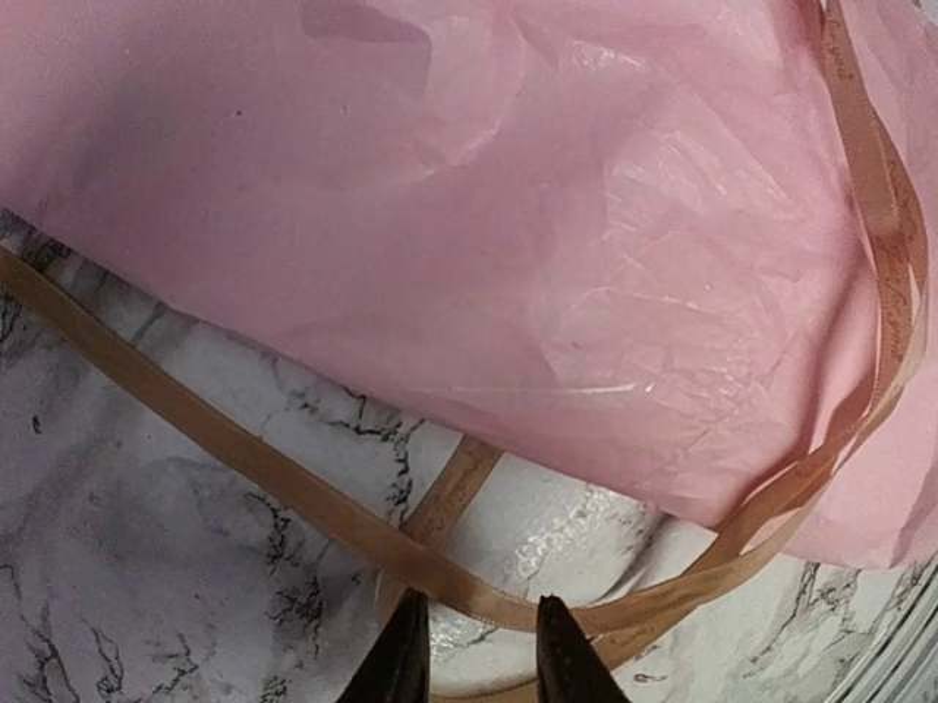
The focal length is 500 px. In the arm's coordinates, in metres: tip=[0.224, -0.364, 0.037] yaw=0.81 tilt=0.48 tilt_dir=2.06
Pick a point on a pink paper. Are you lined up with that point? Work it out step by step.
Pink paper: at (554, 226)
Where the gripper would land: (468, 575)
Offset right in the picture ~ 0.014 m
Offset up in the picture ~ 0.078 m
Picture right, in the arm's axes = (cos(yaw), sin(yaw)) = (cos(0.81), sin(0.81)) = (0.689, 0.724)
Picture up, in the arm's axes = (-sin(yaw), cos(yaw)) = (-0.724, 0.689)
Move = offset right * picture right + offset up * picture up = 0.014 * (0.689, 0.724) + 0.078 * (-0.724, 0.689) = (-0.047, 0.064) m
New position = tip + move = (0.224, -0.364) + (-0.047, 0.064) = (0.177, -0.300) m
Length of the move = sqrt((-0.047)**2 + 0.064**2) = 0.079 m
Lined up (within 0.02 m)? 0.079 >= 0.02, so no
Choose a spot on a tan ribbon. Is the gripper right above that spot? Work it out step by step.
Tan ribbon: at (626, 623)
Where the gripper would land: (468, 575)
Offset right in the picture ~ 0.041 m
Offset up in the picture ~ -0.016 m
Picture right, in the arm's axes = (cos(yaw), sin(yaw)) = (cos(0.81), sin(0.81)) = (0.689, 0.724)
Picture up, in the arm's axes = (-sin(yaw), cos(yaw)) = (-0.724, 0.689)
Move = offset right * picture right + offset up * picture up = 0.041 * (0.689, 0.724) + (-0.016) * (-0.724, 0.689) = (0.040, 0.019) m
New position = tip + move = (0.224, -0.364) + (0.040, 0.019) = (0.264, -0.345) m
Length of the move = sqrt(0.040**2 + 0.019**2) = 0.044 m
Lined up (within 0.02 m)? 0.044 >= 0.02, so no
